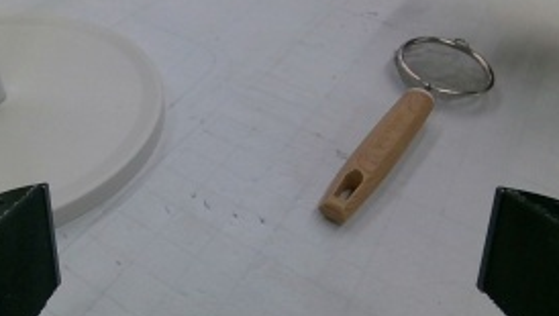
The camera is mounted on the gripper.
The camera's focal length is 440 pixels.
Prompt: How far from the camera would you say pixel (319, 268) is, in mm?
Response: 218

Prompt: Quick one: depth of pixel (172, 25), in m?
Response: 0.368

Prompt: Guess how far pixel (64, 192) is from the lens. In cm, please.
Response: 21.1

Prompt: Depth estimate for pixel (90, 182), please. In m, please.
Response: 0.219

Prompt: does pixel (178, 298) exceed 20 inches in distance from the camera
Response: no

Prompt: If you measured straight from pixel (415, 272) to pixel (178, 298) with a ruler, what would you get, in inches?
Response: 4.6

